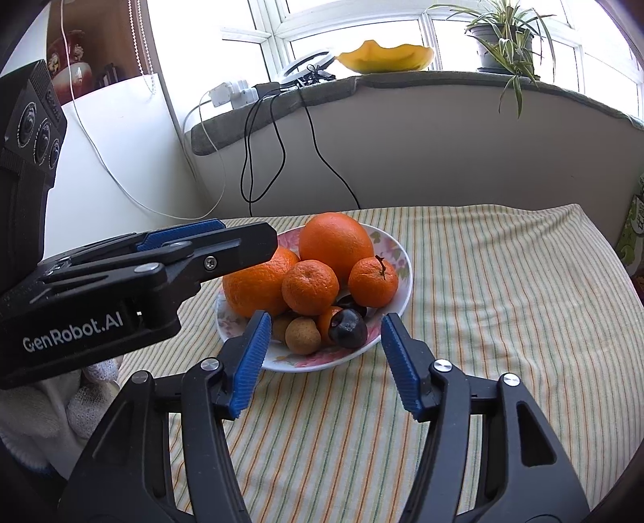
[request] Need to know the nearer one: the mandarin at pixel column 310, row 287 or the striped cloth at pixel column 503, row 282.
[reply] The mandarin
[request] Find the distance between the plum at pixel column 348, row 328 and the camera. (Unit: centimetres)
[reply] Approx. 14.2 cm
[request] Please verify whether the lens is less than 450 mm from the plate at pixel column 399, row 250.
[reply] Yes
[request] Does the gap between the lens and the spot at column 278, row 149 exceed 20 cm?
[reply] Yes
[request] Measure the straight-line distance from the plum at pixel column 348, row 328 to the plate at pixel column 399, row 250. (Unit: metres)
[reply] Approx. 0.100 m
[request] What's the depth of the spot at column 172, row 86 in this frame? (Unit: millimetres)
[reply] Approx. 443 mm
